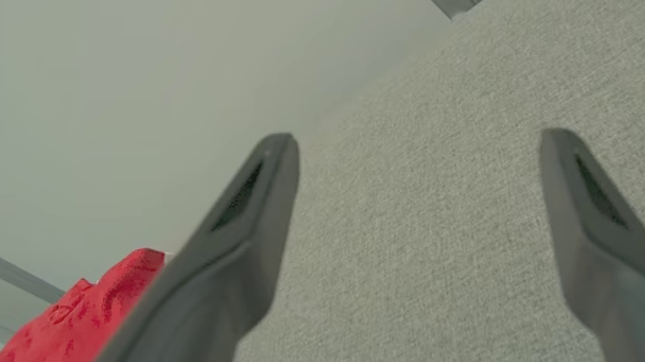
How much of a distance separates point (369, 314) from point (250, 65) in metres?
0.600

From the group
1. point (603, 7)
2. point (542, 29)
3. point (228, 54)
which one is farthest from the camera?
point (228, 54)

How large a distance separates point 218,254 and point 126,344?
0.016m

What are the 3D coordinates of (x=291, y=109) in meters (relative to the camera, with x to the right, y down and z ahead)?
(-0.044, -0.106, 0.893)

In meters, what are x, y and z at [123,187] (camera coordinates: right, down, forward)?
(-0.329, 0.008, 1.061)

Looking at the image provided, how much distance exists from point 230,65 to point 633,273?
0.814 m

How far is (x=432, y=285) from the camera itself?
11.05 inches

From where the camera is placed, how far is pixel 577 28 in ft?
0.999

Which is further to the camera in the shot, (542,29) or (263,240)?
(542,29)

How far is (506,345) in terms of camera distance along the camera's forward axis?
232 millimetres

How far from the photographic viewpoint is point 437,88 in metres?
0.385

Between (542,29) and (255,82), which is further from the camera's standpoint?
(255,82)

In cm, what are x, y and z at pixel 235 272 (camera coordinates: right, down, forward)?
(-1.1, 1.2, 8.5)

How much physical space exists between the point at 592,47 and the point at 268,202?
248 mm

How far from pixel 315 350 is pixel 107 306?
275 mm

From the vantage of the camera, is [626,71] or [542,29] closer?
[626,71]

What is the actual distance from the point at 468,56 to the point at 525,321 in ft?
0.670

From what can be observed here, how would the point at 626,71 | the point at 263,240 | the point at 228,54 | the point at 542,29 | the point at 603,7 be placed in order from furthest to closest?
the point at 228,54
the point at 542,29
the point at 603,7
the point at 626,71
the point at 263,240

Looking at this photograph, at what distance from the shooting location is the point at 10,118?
985 millimetres

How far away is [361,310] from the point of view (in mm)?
311

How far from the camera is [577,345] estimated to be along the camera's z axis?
0.685 ft

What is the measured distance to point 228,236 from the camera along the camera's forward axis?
0.289ft

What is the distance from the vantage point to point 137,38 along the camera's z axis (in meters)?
0.845
